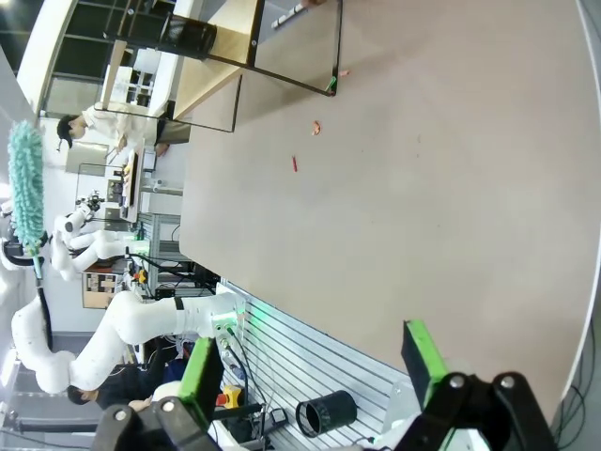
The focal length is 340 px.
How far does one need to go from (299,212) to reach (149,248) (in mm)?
2021

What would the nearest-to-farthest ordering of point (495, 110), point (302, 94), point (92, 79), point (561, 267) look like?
point (561, 267) < point (495, 110) < point (302, 94) < point (92, 79)

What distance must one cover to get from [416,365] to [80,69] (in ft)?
18.40

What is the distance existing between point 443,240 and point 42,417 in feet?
14.64

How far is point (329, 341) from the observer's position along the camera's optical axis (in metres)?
0.72

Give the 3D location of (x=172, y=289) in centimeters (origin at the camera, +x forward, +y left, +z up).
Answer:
(249.1, 100.6, -45.6)

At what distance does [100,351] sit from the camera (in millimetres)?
874

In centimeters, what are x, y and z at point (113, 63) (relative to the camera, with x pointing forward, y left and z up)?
(40.9, 28.2, 25.2)

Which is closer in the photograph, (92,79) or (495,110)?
(495,110)

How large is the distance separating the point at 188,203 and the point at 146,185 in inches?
59.54

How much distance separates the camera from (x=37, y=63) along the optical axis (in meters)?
3.33

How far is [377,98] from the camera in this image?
44.5 centimetres

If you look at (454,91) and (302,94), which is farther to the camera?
(302,94)

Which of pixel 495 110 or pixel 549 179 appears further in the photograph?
pixel 495 110

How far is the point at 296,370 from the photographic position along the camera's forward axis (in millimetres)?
810

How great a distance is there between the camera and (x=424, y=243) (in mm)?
377

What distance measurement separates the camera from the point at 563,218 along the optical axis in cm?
24.5

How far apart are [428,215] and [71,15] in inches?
222.12

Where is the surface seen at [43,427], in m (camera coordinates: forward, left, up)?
(0.436, 0.501, -0.381)

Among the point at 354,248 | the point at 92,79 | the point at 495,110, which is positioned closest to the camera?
the point at 495,110

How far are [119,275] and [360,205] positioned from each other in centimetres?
319.7

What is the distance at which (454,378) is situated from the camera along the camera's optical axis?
0.338 feet

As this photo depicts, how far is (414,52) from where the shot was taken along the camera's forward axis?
0.39 meters
